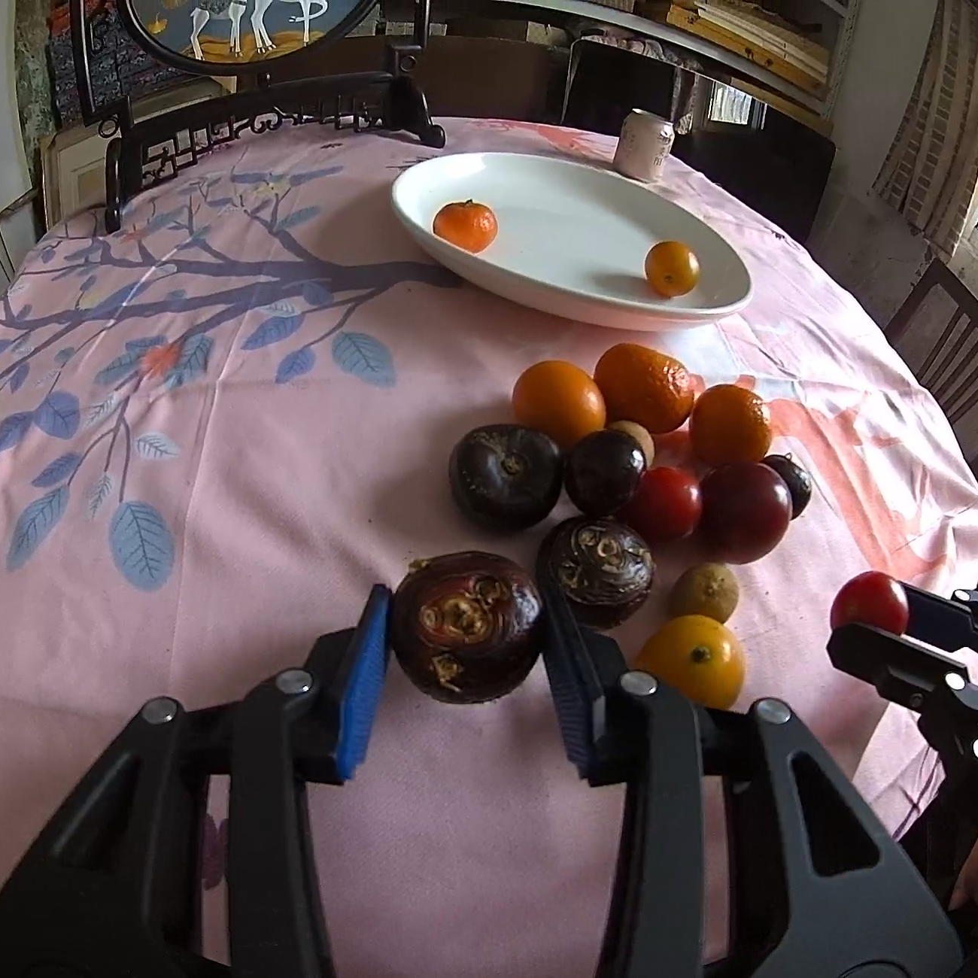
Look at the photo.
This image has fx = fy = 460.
**Question:** How far away from the viewer does the dark brown scarred fruit at (466, 626) sit? (in centimeters) Round it.
**Answer:** Approx. 10 centimeters.

**Question:** What does the dark brown scarred fruit at (466, 626) measure across? (in centimeters) Round it.
**Answer:** Approx. 4 centimeters.

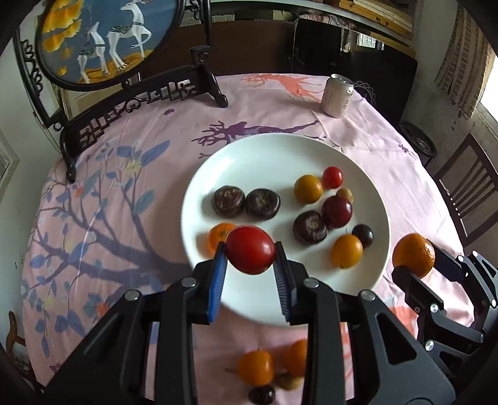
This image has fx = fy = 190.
**Question:** How far away from the viewer does the pink patterned tablecloth at (124, 218) sit? (in centimeters) Round it.
**Answer:** Approx. 23 centimeters.

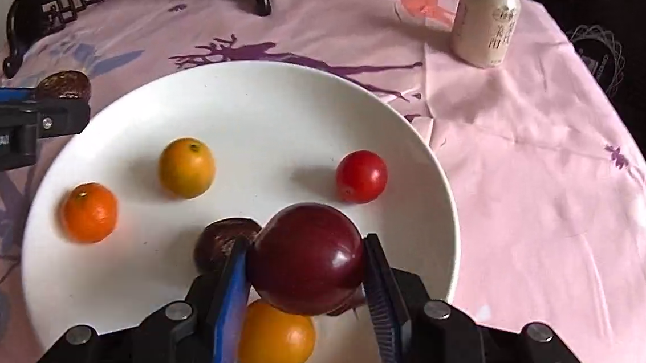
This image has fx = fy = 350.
**Question:** How far away from the viewer does the orange mandarin at (90, 212) sit? (in centimeters) Round it.
**Answer:** Approx. 17 centimeters.

